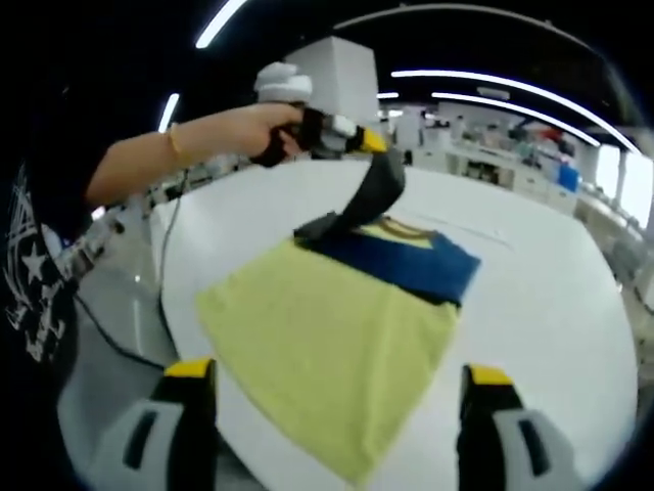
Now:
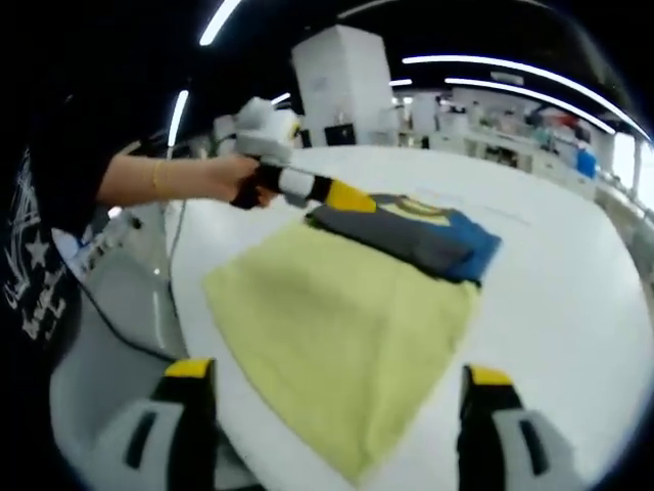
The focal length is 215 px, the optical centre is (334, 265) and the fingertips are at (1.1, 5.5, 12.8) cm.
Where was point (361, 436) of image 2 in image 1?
[358, 441]
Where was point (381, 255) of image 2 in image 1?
[367, 276]
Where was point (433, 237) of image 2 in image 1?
[416, 259]
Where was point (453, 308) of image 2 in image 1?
[434, 328]
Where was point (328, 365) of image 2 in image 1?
[322, 380]
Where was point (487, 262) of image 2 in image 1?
[467, 283]
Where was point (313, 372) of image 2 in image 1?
[308, 387]
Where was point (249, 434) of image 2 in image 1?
[248, 441]
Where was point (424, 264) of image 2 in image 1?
[407, 286]
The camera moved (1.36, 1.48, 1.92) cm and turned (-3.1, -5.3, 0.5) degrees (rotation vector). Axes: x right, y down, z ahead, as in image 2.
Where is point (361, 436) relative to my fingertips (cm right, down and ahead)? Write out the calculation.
In image 1: (358, 441)
Lens distortion: significant, but it mostly cancels in the depth
Corrected for the turn = (358, 441) rotated by (3.1, 5.3, -0.5) degrees = (378, 424)
Shift in x = 378 - 361 = 17 px
Pixels from centre = 378 - 334 = 44 px
Depth = (focal length × move right - pixels from centre × move ahead) / shift = (215 × 1.36 - 44 × 1.92) / 17 = (292.4 - 84.48) / 17 = 207.92 / 17 = 12.2 cm
Right of the camera ≈ 2.0 cm
Down from the camera ≈ 12.7 cm
Offset = (right, down, depth) - fingertips = (2.0, 12.7, 12.2) - (1.1, 5.5, 12.8) = (0.9, 7.2, -0.6) cm
Would closing now pinch that exact spot? no
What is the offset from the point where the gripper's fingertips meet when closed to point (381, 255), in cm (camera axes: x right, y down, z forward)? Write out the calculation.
In image 1: (367, 276)
Lens distortion: small
Corrected for the turn = (367, 276) rotated by (3.1, 5.3, -0.5) degrees = (388, 264)
Shift in y = 264 - 255 = 9 px, too small to triangulate
Depth ≈ 31.1 cm
Right of the camera = (x - centre x) × depth / focal length = (381 - 334) × 31.1 / 215 = 6.8 cm
Down from the camera = (y - centre y) × depth / focal length = (255 - 265) × 31.1 / 215 = -1.4 cm
Offset = (right, down, depth) - fingertips = (6.8, -1.4, 31.1) - (1.1, 5.5, 12.8) = (5.7, -6.9, 18.3) cm
Would closing now pinch that exact spot? no
